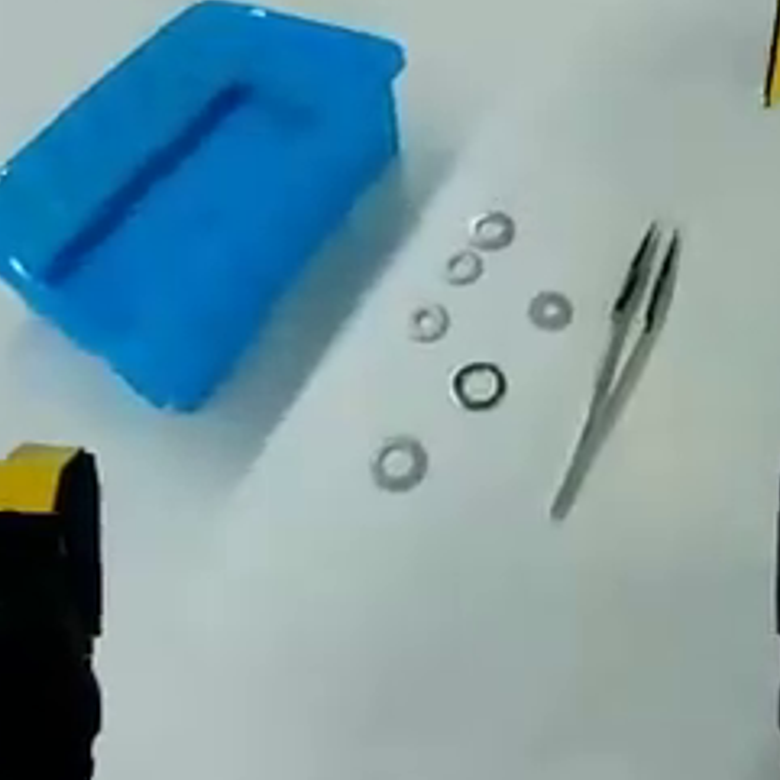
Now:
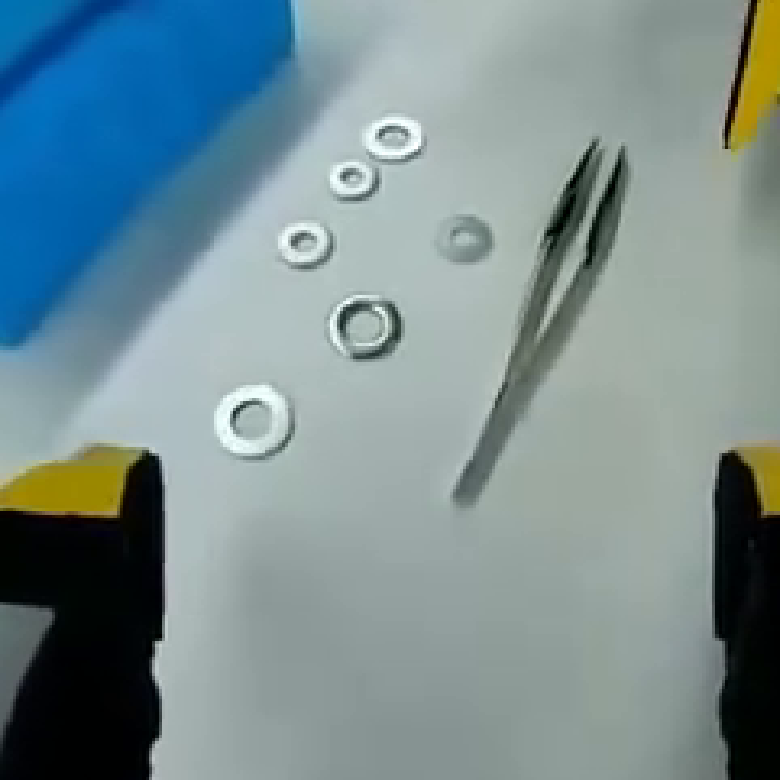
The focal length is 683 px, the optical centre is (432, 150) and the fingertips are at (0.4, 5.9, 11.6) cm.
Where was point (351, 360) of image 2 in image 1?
[467, 412]
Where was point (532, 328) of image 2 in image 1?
[606, 383]
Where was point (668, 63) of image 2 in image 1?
[712, 115]
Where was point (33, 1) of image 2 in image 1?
[167, 108]
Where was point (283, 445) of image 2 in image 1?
[419, 480]
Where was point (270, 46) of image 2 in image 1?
[380, 150]
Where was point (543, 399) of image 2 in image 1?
[616, 436]
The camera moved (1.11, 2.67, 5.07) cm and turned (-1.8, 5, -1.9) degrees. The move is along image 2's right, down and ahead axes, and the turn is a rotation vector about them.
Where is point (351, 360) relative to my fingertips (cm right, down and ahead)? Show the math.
Match in image 1: (467, 412)
Lens distortion: too large to triangulate
Depth ≈ 16.6 cm
Right of the camera ≈ -2.0 cm
Down from the camera ≈ 5.3 cm
From the fingertips = (right, down, depth) - fingertips = (-2.0, 5.3, 16.6) - (0.4, 5.9, 11.6) = (-2.4, -0.6, 5.0) cm
Would the fingertips close on that exact spot? no
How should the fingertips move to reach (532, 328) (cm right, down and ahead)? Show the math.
Match in image 1: (606, 383)
Lens distortion: too large to triangulate
Depth ≈ 17.3 cm
Right of the camera ≈ 2.6 cm
Down from the camera ≈ 4.7 cm
From the fingertips = (right, down, depth) - fingertips = (2.6, 4.7, 17.3) - (0.4, 5.9, 11.6) = (2.2, -1.2, 5.7) cm
Would the fingertips close on that exact spot? no
